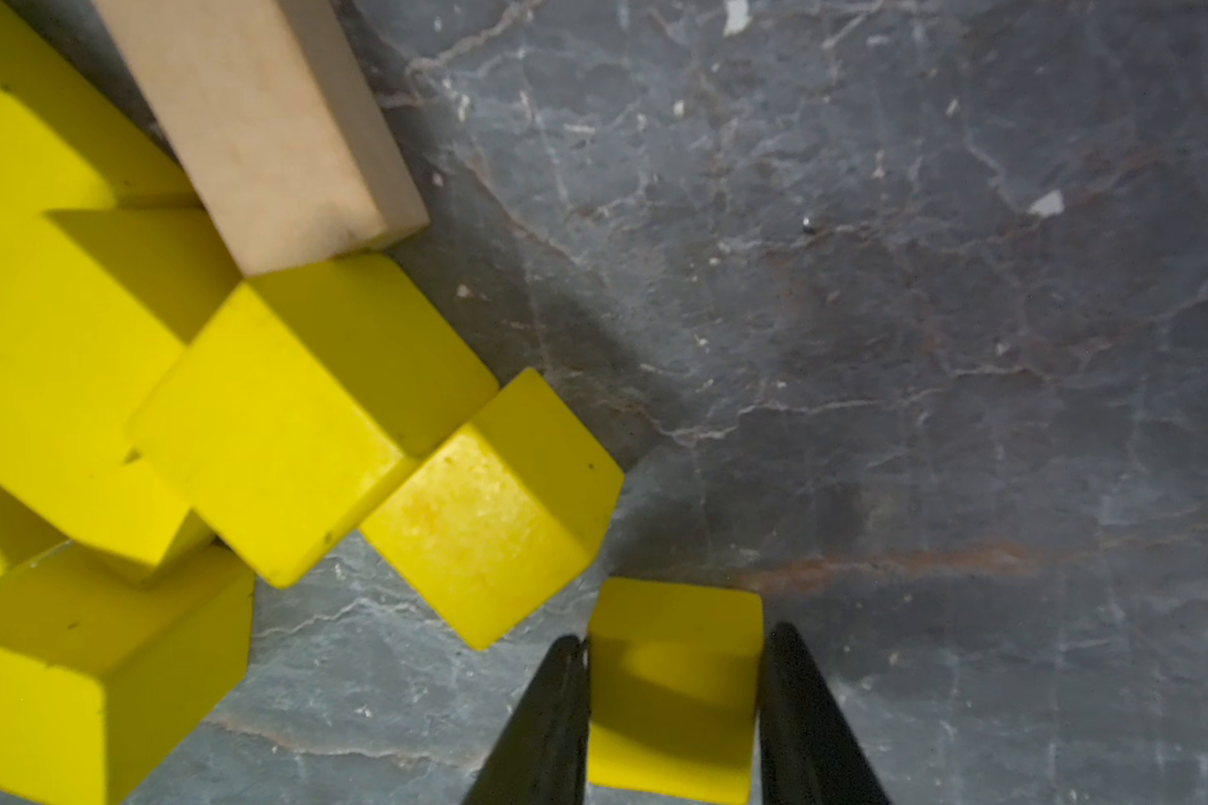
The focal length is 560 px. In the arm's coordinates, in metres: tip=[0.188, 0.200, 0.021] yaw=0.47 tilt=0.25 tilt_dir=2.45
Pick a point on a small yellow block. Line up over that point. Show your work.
Small yellow block: at (673, 690)
Spot straight below the gripper: (670, 678)
Gap right in the picture ≈ 0.001 m
Gap up in the picture ≈ 0.000 m
Picture right, in the arm's axes = (cos(yaw), sin(yaw)) = (cos(0.47), sin(0.47)) = (0.892, 0.453)
Picture up, in the arm's axes = (-sin(yaw), cos(yaw)) = (-0.453, 0.892)
Move = gap right × picture right + gap up × picture up = 0.001 × (0.892, 0.453) + 0.000 × (-0.453, 0.892) = (0.001, 0.000) m
Target = tip + move = (0.188, 0.200) + (0.001, 0.000) = (0.189, 0.200) m
Distance to move = √(0.001² + 0.000²) = 0.001 m
Lined up already (within 0.02 m)? 0.001 < 0.02, so yes
